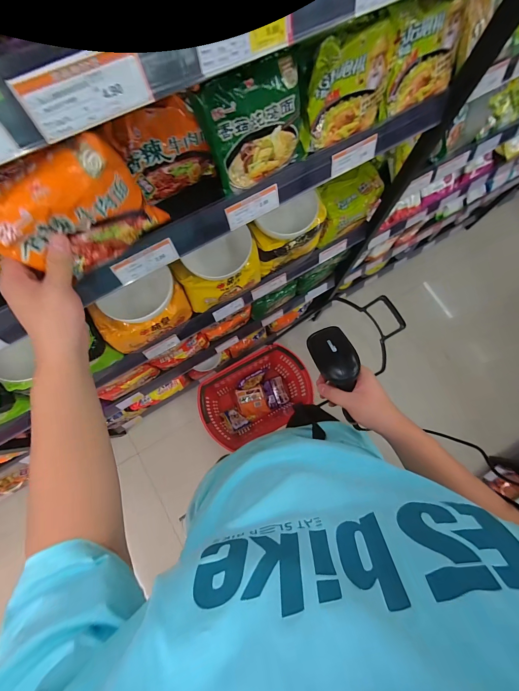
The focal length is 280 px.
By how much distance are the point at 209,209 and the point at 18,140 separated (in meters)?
0.244

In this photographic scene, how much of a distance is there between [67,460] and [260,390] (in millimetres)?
1153

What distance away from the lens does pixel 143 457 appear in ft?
4.778

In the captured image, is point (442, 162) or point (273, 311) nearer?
point (442, 162)

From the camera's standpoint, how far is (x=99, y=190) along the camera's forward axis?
0.275m

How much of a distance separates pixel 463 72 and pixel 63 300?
0.703 metres

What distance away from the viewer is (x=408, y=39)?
415 millimetres

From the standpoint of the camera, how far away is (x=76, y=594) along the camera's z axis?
249mm

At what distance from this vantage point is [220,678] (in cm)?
17.5

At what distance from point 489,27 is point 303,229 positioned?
403 millimetres

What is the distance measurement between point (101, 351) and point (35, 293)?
13.99 inches

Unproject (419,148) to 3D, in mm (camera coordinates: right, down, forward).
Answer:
(343, -424, 610)

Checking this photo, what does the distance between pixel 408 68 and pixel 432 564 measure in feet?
2.113

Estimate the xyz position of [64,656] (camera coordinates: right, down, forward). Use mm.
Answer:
(-138, 221, 202)

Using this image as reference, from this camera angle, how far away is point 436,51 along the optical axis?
43.9cm

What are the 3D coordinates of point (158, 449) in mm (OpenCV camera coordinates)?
(-527, 543, 1485)

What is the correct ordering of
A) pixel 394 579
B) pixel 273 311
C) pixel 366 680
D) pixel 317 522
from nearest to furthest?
pixel 366 680, pixel 394 579, pixel 317 522, pixel 273 311

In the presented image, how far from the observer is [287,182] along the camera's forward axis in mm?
478

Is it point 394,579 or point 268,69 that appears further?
point 268,69

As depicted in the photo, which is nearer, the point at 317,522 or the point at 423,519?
the point at 423,519

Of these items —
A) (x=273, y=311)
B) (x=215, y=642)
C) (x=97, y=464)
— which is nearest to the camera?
(x=215, y=642)

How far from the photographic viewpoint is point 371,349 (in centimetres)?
152.8

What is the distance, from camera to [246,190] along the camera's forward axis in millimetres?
445
